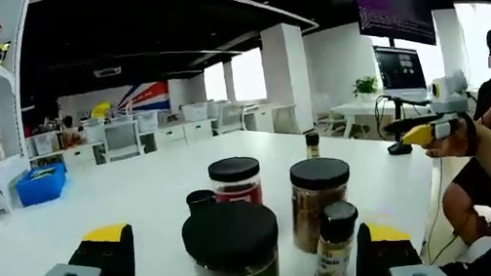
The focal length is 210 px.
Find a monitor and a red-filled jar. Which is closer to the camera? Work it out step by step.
Monitor: pixel (392, 3), depth: about 65.6 cm
Red-filled jar: pixel (234, 176), depth: about 29.5 cm
Depths: 29.5 < 65.6
Answer: red-filled jar
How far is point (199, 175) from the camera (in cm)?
65.2
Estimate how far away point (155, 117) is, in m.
2.33
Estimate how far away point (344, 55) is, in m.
4.42
